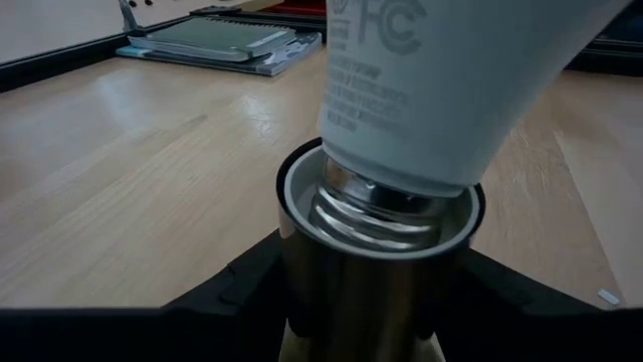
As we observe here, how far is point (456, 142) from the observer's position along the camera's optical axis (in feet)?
0.191

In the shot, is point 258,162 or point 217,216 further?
point 258,162

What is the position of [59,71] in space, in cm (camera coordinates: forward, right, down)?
(34.9, -28.6, -12.1)

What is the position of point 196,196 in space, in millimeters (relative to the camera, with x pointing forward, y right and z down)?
(185, -73, 8)

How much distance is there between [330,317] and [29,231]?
6.81 inches

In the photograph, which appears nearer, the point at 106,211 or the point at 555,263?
the point at 555,263

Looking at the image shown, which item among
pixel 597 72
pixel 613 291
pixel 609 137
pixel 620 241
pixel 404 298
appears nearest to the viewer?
pixel 404 298

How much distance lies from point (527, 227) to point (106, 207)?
0.736ft

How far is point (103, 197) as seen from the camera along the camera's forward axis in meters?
0.183

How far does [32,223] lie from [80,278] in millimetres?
56

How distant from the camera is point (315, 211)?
0.075 meters

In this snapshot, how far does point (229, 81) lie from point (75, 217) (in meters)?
0.207

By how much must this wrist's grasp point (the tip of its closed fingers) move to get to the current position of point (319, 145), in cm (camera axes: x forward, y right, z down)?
(-2.7, -1.1, -2.9)

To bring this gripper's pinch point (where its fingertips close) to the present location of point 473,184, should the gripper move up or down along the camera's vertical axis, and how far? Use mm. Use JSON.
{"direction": "up", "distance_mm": 19}

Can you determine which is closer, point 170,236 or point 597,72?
point 170,236

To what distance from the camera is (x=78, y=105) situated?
28.5cm

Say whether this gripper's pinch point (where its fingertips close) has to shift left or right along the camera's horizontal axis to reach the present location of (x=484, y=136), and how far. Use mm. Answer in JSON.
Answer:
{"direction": "right", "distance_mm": 19}

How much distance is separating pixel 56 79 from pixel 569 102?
51.0 cm

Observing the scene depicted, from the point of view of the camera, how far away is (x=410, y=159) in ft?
0.201

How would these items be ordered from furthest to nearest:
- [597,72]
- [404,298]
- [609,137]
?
[597,72], [609,137], [404,298]

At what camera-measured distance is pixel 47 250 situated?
15.1 cm

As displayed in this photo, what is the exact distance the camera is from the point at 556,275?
14.2 cm

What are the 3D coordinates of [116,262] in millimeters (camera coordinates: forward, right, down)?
(146, -94, 36)

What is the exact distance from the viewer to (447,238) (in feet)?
0.231

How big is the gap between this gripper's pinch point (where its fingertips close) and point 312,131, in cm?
15.3

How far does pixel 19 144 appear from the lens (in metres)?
0.230

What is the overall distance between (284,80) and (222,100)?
0.236 ft
